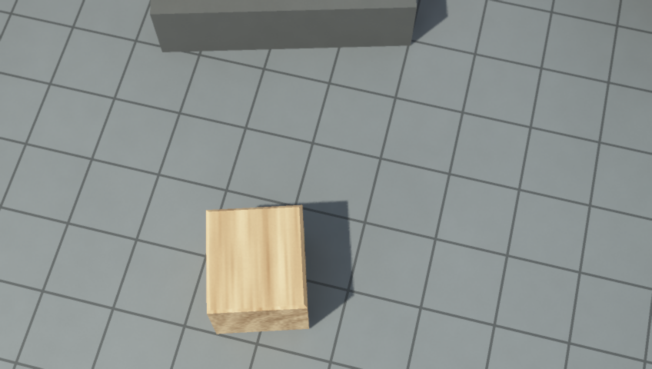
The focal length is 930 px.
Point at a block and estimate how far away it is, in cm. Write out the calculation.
Location: (256, 269)
Opposite edges: (252, 208), (258, 331)
Apparent size = sqrt((258 - 252)^2 + (331 - 208)^2) = 123 px
Actual size ≈ 4.4 cm
Distance = focal length * actual size / apparent size = 930 * 4.4 / 123 = 33.3 cm
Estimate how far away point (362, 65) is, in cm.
37.4
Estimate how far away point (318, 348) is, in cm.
33.1
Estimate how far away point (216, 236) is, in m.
0.314
